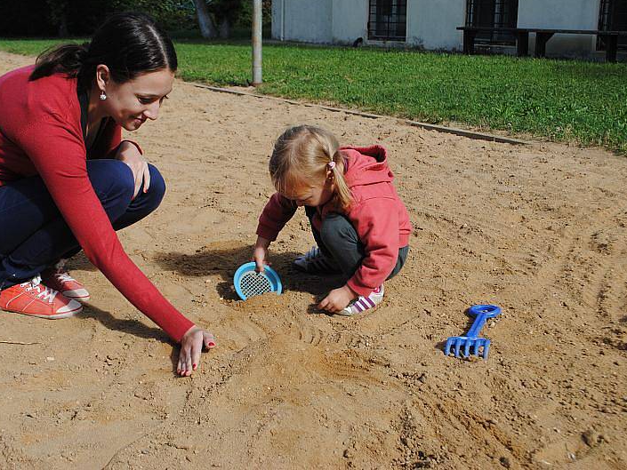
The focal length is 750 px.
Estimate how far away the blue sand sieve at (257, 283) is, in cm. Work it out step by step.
Endpoints: (233, 281), (281, 281)
Actual span ≈ 22.9 cm
Span in pixels = 281 - 233 = 48 px
Depth = focal length · actual span / span in pixels = 750 · 22.9 / 48 = 357.8 cm
